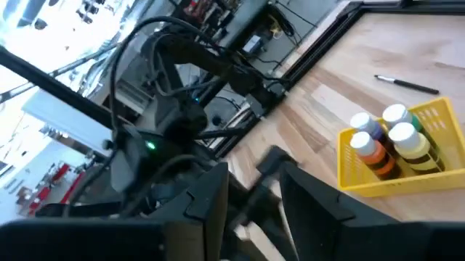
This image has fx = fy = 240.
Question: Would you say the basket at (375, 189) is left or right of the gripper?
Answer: Right, no doubt.

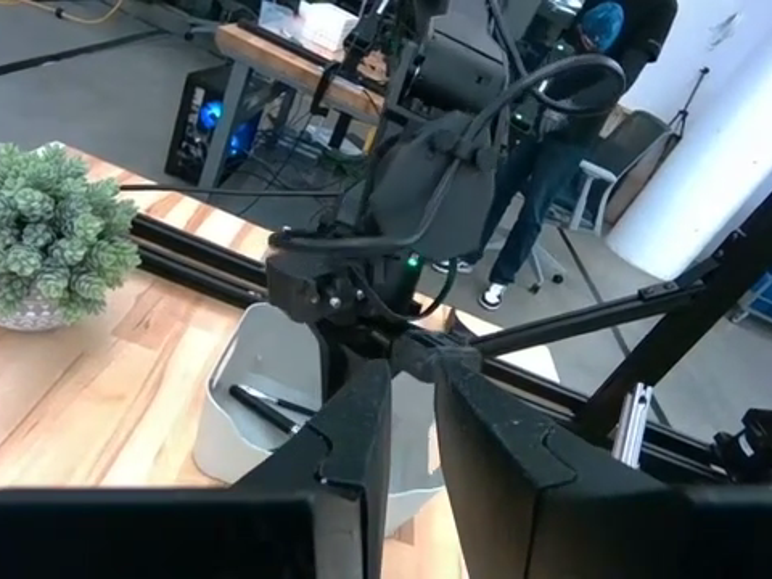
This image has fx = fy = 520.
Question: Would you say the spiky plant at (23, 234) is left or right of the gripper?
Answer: Left, no doubt.

